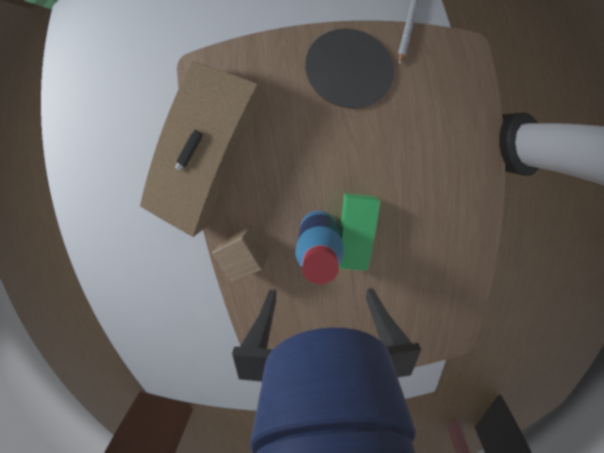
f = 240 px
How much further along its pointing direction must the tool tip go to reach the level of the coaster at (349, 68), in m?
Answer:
Estimated 0.120 m.
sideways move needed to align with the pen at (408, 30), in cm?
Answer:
10.7 cm to the right, roughly.
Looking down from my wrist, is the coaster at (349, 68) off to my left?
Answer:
no
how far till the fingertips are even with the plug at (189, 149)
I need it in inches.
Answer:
Something like 3.3 in.
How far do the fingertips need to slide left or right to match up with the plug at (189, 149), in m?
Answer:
My estimate is 0.131 m to the left.
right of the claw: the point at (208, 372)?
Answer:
no
